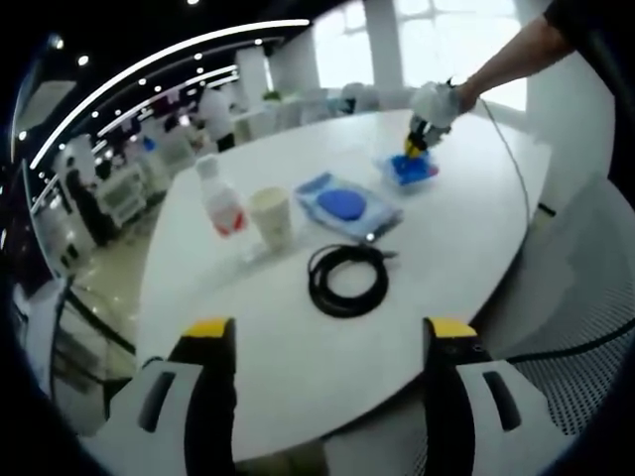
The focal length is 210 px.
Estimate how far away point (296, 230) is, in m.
0.38
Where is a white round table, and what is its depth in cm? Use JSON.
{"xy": [465, 248], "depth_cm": 28.5}
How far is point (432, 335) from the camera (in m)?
0.09
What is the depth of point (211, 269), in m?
0.32
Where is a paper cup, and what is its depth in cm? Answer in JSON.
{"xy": [273, 217], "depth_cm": 30.3}
